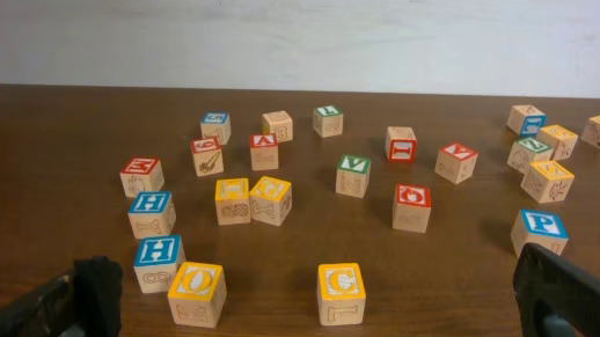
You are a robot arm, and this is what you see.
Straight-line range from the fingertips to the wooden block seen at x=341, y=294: 0.176 m.
